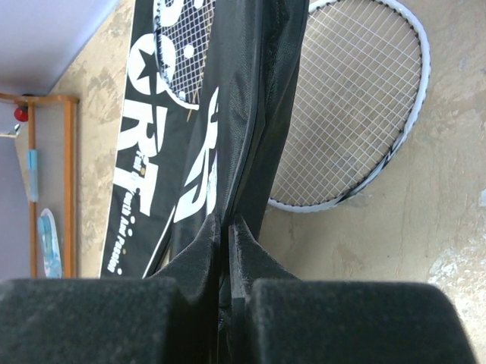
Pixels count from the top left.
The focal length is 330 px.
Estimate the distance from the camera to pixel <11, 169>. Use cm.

About 80.2 cm

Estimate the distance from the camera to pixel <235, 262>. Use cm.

About 9.0 cm

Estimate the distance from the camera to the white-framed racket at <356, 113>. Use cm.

About 34.0 cm

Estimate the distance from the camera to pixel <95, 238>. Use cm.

About 63.1 cm

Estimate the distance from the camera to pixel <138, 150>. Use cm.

About 52.7 cm

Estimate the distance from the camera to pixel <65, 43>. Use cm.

About 62.6 cm

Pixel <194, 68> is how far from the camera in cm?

About 45.0 cm

